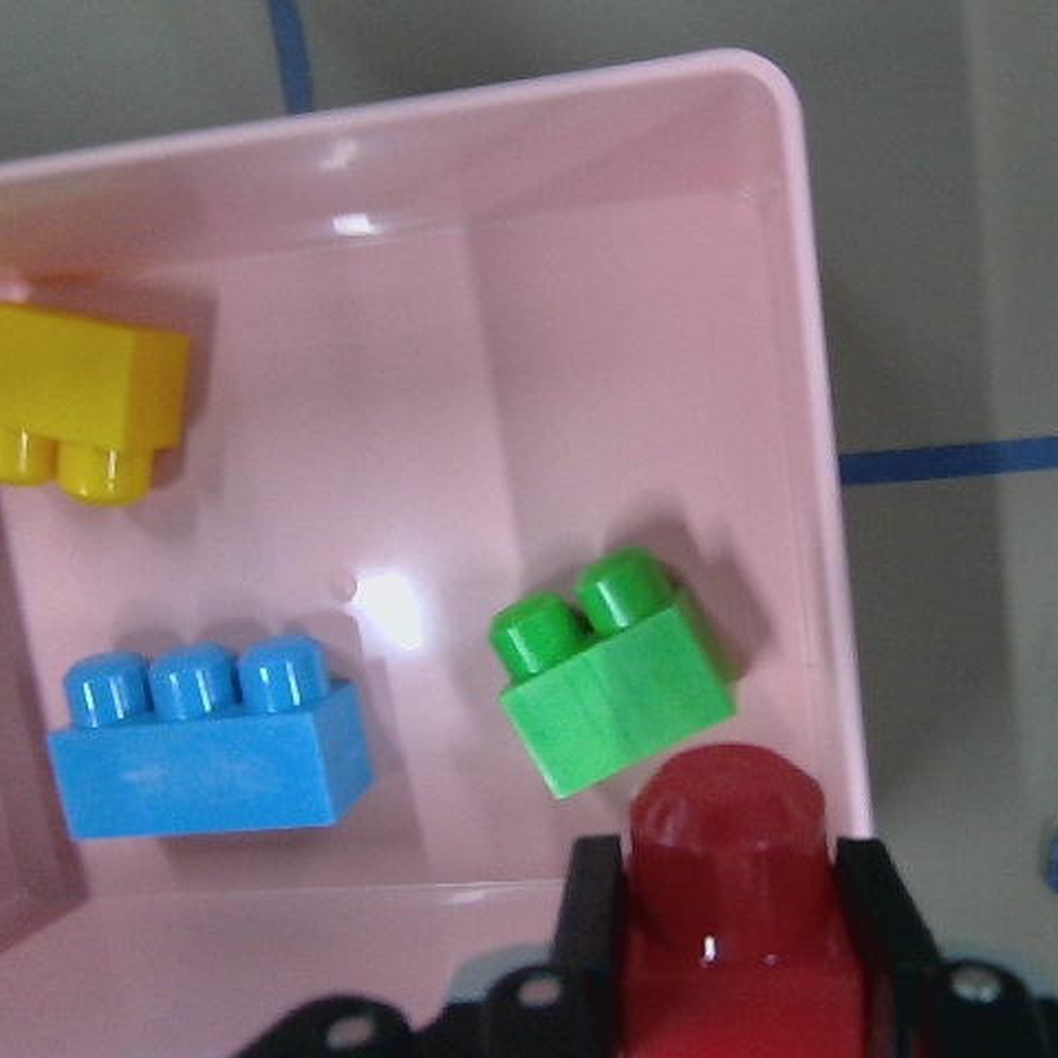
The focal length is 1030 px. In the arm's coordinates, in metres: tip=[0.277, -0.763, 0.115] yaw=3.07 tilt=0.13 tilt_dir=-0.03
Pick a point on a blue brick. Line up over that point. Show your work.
Blue brick: pixel (186, 743)
Going straight down, the gripper lands at: (728, 898)
Offset right in the picture ≈ -0.161 m
Offset up in the picture ≈ -0.016 m (as if seen from straight overhead; perspective puts the point's pixel above the landing spot)
Picture right, in the arm's axes = (cos(yaw), sin(yaw)) = (cos(3.07), sin(3.07)) = (-0.997, 0.072)
Picture up, in the arm's axes = (-sin(yaw), cos(yaw)) = (-0.072, -0.997)
Move = offset right × picture right + offset up × picture up = -0.161 × (-0.997, 0.072) + (-0.016) × (-0.072, -0.997) = (0.162, 0.004) m
New position = tip + move = (0.277, -0.763) + (0.162, 0.004) = (0.439, -0.759) m
Distance to move = √(0.162² + 0.004²) = 0.162 m
Lined up before moving (within 0.02 m)? 0.162 ≥ 0.02, so no
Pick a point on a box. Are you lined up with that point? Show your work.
Box: pixel (503, 325)
Going straight down, the gripper lands at: (728, 898)
Offset right in the picture ≈ -0.069 m
Offset up in the picture ≈ 0.100 m
Picture right, in the arm's axes = (cos(yaw), sin(yaw)) = (cos(3.07), sin(3.07)) = (-0.997, 0.072)
Picture up, in the arm's axes = (-sin(yaw), cos(yaw)) = (-0.072, -0.997)
Move = offset right × picture right + offset up × picture up = -0.069 × (-0.997, 0.072) + 0.100 × (-0.072, -0.997) = (0.062, -0.105) m
New position = tip + move = (0.277, -0.763) + (0.062, -0.105) = (0.339, -0.868) m
Distance to move = √(0.062² + (-0.105)²) = 0.122 m
Lined up (within 0.02 m)? 0.122 ≥ 0.02, so no
